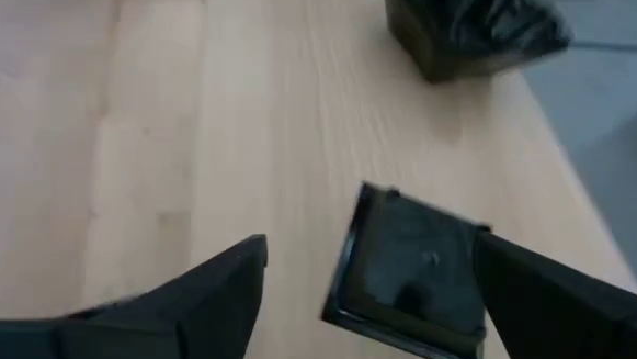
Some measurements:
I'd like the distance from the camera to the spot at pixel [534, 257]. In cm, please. 8.3 centimetres
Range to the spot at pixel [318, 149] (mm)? 161 millimetres
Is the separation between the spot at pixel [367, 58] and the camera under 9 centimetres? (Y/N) N
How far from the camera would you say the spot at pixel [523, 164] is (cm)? 18.1 centimetres
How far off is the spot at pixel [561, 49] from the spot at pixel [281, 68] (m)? 0.152 metres
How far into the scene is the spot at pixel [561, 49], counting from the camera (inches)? 7.3 inches
